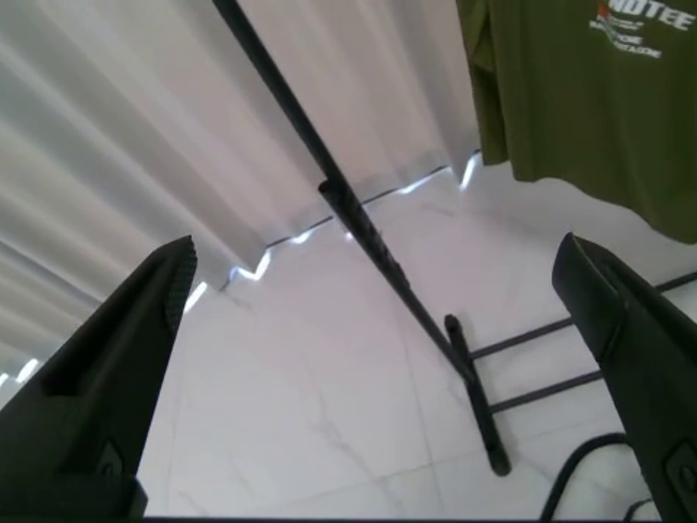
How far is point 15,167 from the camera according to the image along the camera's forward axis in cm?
126.3

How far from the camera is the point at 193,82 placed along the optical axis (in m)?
1.210

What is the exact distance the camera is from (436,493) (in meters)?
1.045

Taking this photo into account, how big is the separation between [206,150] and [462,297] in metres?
0.858

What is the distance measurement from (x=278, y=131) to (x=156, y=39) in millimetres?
378

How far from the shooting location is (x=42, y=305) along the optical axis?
1683 mm

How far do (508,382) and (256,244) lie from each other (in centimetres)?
99.4

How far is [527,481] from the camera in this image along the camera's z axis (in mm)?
978

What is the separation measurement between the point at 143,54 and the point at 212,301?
90.2cm

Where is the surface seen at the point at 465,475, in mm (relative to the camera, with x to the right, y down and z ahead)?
(260, 478, 1040)

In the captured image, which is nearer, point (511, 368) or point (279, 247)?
point (511, 368)

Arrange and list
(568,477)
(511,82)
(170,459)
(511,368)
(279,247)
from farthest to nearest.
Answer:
(279,247) → (170,459) → (511,368) → (568,477) → (511,82)

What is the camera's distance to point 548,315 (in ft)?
3.848

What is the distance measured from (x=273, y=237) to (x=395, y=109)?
25.18 inches

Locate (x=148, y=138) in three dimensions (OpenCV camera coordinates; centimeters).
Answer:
(-56.9, -35.0, 131.6)

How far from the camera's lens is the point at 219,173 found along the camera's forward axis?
146.0cm

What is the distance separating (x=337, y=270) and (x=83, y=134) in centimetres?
84.6

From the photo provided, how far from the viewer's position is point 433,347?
1.257 metres

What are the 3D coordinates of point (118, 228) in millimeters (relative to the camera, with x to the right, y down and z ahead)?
(-748, -105, 1495)

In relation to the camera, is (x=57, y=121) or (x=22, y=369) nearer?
(x=57, y=121)

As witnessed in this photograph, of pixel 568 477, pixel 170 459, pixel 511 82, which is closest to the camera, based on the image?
pixel 511 82

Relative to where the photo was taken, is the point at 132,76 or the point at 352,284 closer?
the point at 132,76

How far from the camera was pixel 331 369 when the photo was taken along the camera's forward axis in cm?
135.8
